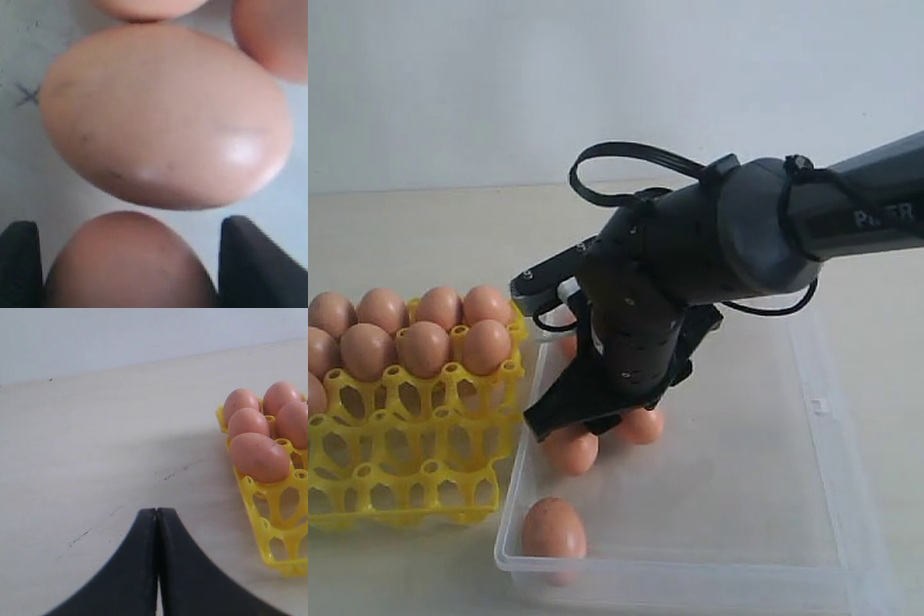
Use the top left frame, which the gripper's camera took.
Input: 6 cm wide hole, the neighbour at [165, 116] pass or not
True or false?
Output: true
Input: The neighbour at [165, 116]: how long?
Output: I'd say 5.8 cm.
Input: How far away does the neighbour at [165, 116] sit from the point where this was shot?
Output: That's 10.5 cm.
